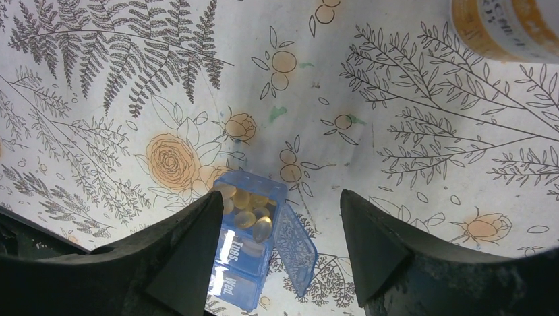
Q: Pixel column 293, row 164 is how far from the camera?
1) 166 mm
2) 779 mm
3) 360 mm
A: 1) 166 mm
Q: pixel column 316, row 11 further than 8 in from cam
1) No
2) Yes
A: 1) No
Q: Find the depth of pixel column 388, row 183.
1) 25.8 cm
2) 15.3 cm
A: 2) 15.3 cm
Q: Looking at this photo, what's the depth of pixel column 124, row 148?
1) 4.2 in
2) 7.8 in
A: 2) 7.8 in
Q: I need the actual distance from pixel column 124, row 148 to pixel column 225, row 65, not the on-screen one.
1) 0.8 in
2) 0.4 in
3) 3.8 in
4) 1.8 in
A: 3) 3.8 in
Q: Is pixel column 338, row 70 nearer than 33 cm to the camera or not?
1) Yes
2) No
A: 1) Yes
